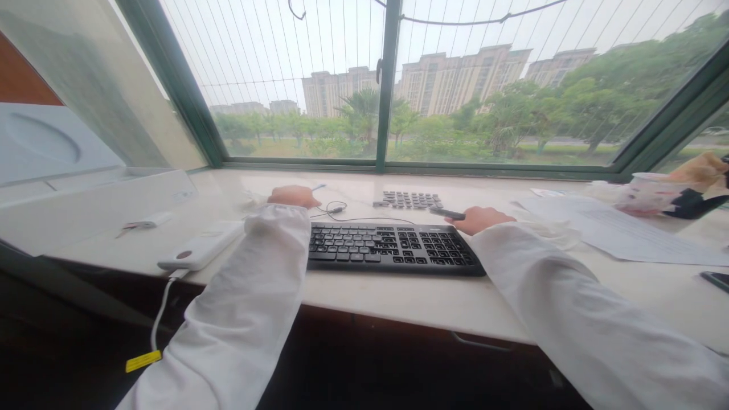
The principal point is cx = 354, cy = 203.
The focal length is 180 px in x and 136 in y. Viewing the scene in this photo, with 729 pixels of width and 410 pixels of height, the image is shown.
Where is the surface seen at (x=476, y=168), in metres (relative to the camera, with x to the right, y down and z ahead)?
(0.558, -0.213, 0.806)

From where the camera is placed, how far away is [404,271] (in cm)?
28.4

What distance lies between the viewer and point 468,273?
0.279 metres

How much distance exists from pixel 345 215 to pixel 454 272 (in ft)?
0.926

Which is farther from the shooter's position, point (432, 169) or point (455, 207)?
point (432, 169)

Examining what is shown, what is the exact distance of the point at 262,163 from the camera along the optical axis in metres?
1.039

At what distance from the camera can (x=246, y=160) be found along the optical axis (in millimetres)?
1043

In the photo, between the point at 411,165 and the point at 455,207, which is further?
the point at 411,165

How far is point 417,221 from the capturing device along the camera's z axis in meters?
0.437

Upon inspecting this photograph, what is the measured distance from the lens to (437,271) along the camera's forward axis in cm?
28.1

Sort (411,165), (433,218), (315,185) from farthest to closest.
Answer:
1. (411,165)
2. (315,185)
3. (433,218)

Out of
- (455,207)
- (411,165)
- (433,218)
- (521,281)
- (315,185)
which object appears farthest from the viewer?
(411,165)

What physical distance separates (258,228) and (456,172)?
86.5 cm

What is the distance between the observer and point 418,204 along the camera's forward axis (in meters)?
0.526

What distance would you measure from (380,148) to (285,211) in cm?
65.1

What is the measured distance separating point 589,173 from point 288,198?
1.174 metres

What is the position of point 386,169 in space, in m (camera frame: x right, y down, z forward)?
(0.149, -0.219, 0.836)

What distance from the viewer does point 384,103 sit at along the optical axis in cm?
64.6

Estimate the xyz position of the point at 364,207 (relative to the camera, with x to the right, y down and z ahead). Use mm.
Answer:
(26, 15, 510)

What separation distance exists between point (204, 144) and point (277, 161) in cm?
37.3

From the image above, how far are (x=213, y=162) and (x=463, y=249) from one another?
130.1 centimetres

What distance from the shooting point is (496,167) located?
794 millimetres
